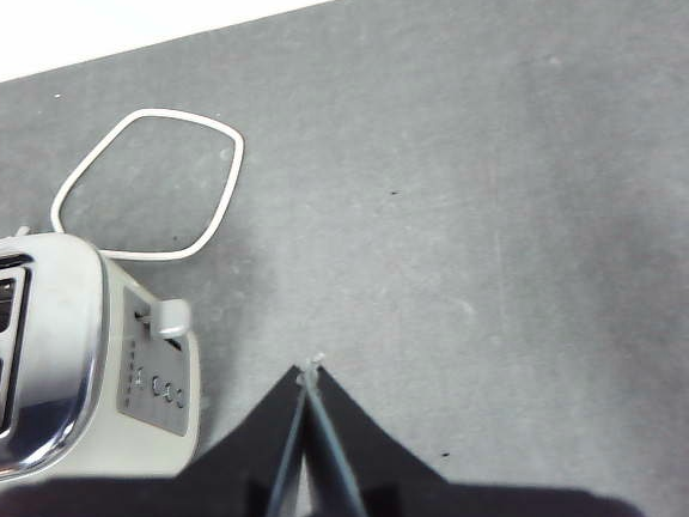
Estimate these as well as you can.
how far is the hand from the button located at <171, 318> at the finger tips
Measure in metres.
Answer:
About 0.238 meters.
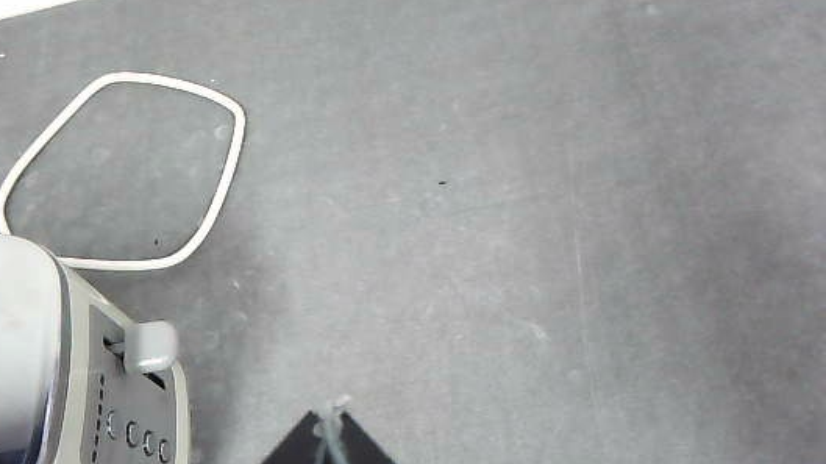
how far is the hand from the toaster located at <0, 403> at the finger tips
Measure in metres.
Answer:
About 0.229 meters.
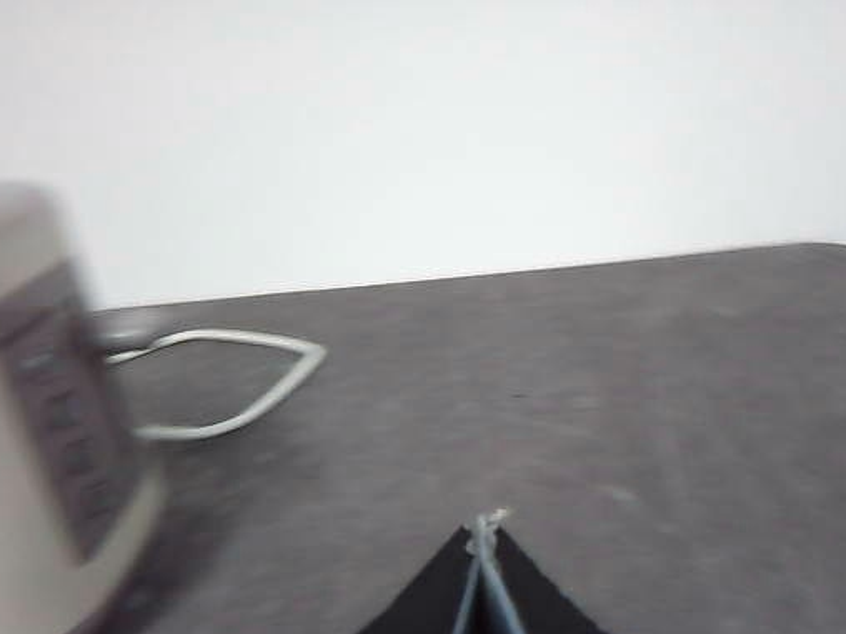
how far is the hand from the toaster located at <30, 431> at the finger tips
Measure in metres.
Answer:
About 0.220 meters.
